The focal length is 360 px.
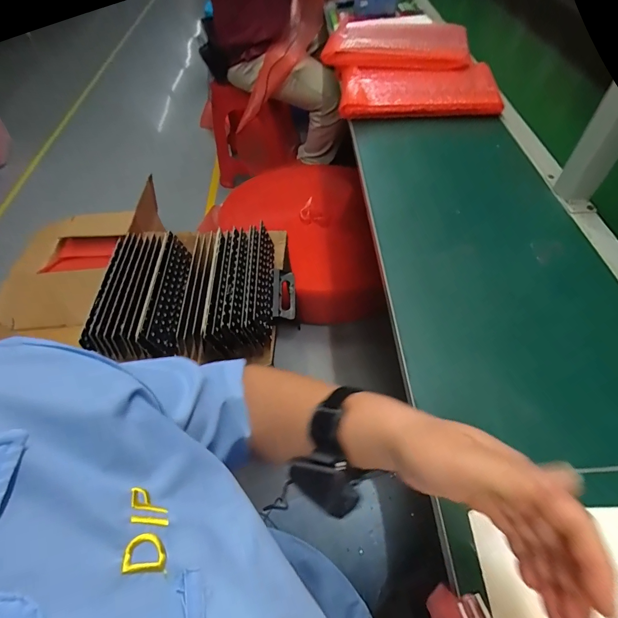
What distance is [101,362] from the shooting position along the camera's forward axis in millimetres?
239

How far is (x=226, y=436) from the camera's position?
330 millimetres

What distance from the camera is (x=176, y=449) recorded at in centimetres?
24.1

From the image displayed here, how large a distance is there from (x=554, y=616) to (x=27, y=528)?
30.2 cm

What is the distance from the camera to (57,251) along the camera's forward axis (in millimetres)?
1365

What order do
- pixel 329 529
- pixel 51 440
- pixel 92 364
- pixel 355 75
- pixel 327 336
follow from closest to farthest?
pixel 51 440 → pixel 92 364 → pixel 329 529 → pixel 355 75 → pixel 327 336

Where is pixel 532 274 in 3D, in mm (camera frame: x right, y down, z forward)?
(308, -47, 493)

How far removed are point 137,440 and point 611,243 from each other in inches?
25.44

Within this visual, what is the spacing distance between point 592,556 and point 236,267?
2.322ft

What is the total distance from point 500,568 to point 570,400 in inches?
8.09

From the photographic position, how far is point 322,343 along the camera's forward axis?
4.532 ft

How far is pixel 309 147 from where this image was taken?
68.57 inches

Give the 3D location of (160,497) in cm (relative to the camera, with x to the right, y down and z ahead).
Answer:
(-9.1, 11.6, 22.0)

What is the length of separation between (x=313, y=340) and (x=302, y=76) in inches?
44.62

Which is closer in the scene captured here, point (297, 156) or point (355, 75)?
point (355, 75)

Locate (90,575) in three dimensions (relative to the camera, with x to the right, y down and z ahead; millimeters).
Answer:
(-104, 127, 170)

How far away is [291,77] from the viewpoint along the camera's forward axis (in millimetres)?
1518

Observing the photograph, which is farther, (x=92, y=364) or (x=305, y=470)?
(x=305, y=470)

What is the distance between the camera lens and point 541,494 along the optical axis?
20.3 cm

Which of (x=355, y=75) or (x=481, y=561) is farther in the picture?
(x=355, y=75)

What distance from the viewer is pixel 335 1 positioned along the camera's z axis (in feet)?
4.398

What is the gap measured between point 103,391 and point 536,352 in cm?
46.3

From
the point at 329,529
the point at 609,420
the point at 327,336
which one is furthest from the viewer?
the point at 327,336
